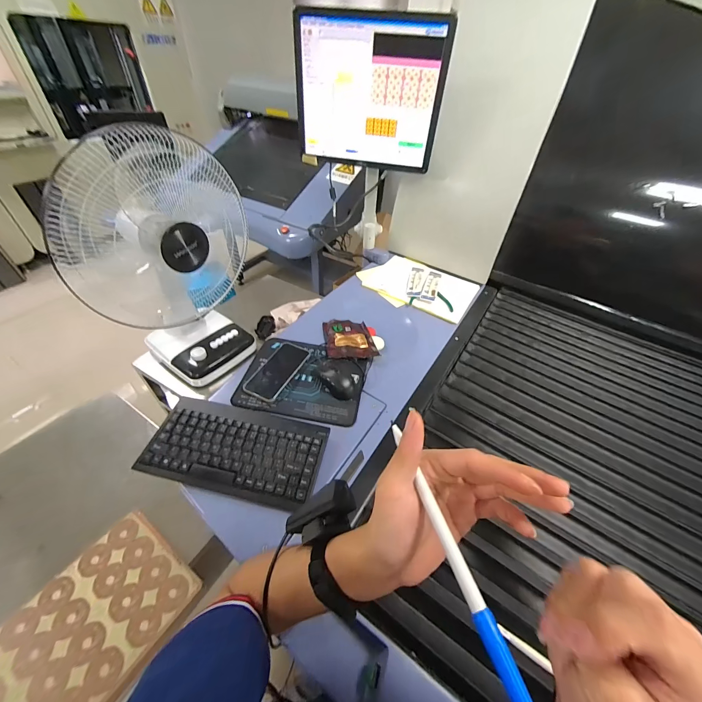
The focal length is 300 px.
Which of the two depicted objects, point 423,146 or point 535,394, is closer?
point 535,394

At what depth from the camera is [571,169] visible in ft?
3.650

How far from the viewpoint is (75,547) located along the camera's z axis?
0.808m

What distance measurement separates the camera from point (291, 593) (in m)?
0.302

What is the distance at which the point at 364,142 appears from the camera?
82.2cm

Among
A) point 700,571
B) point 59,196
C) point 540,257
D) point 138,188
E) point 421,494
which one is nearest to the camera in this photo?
point 421,494

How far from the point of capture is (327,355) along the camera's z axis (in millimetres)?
707

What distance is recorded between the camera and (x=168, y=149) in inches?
28.90

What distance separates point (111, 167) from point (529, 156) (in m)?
0.986

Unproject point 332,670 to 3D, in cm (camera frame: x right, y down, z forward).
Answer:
(-2.3, 40.3, 38.5)

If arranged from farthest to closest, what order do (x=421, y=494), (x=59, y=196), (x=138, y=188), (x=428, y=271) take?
(x=428, y=271), (x=138, y=188), (x=59, y=196), (x=421, y=494)

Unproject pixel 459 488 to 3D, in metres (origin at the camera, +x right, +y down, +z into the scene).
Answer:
(0.086, 0.109, 0.240)

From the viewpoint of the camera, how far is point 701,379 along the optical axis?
0.758 metres

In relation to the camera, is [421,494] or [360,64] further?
[360,64]

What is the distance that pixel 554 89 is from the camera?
0.710m

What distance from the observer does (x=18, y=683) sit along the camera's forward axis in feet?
1.638

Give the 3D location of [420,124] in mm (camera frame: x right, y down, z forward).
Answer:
(179, -578, 768)

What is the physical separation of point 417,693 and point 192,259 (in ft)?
2.984

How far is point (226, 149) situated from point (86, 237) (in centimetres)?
167.9

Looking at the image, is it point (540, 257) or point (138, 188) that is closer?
point (138, 188)

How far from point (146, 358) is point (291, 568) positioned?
38.42 inches

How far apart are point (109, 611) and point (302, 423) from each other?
49.2 cm

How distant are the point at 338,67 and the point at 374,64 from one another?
89mm
